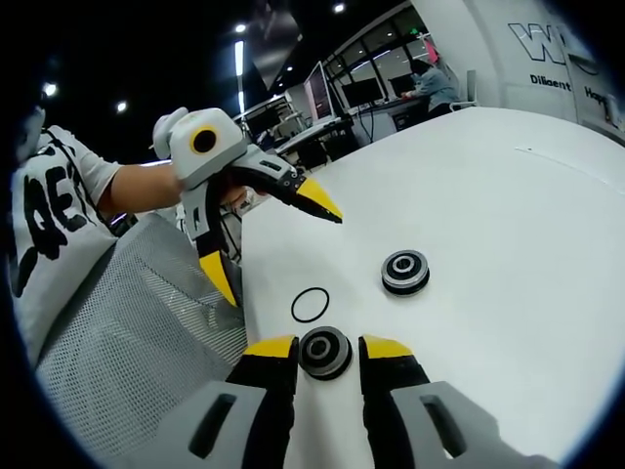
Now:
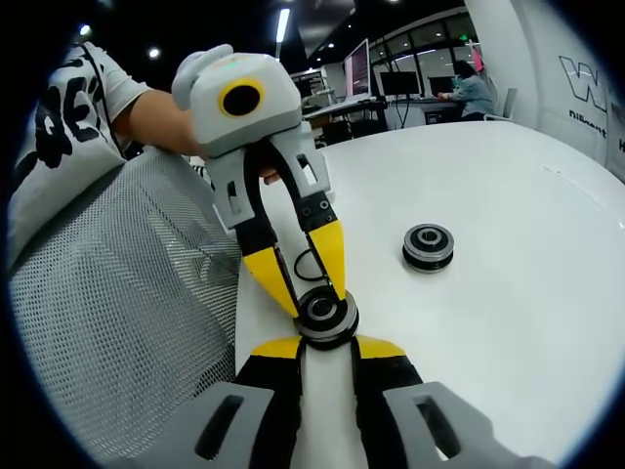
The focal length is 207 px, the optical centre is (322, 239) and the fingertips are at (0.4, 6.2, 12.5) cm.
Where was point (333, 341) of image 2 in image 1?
[331, 374]
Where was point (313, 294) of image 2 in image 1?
[311, 336]
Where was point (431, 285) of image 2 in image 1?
[413, 307]
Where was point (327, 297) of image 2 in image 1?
[322, 337]
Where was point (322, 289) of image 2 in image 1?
[317, 330]
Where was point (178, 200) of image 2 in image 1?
[173, 262]
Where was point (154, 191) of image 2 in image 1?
[151, 260]
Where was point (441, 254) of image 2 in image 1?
[417, 277]
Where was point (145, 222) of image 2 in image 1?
[150, 291]
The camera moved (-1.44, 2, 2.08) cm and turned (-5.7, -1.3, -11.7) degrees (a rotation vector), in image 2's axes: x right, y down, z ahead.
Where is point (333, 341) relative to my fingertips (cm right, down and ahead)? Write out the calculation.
Match in image 1: (331, 374)
Lens distortion: too large to triangulate
Depth by eye: about 11.4 cm
Right of the camera: about 0.7 cm
Down from the camera: about 6.1 cm
Offset = (right, down, depth) - fingertips = (0.7, 6.1, 11.4) - (0.4, 6.2, 12.5) = (0.3, -0.1, -1.1) cm
Between the fingers? yes
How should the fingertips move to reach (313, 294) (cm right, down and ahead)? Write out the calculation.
Match in image 1: (311, 336)
Lens distortion: too large to triangulate
Depth by eye: about 13.7 cm
Right of the camera = (x - centre x) * depth / focal length = (313 - 322) * 13.7 / 207 = -0.6 cm
Down from the camera = (y - centre y) * depth / focal length = (294 - 239) * 13.7 / 207 = 3.6 cm
Offset = (right, down, depth) - fingertips = (-0.6, 3.6, 13.7) - (0.4, 6.2, 12.5) = (-1.0, -2.6, 1.2) cm
Between the fingers? no
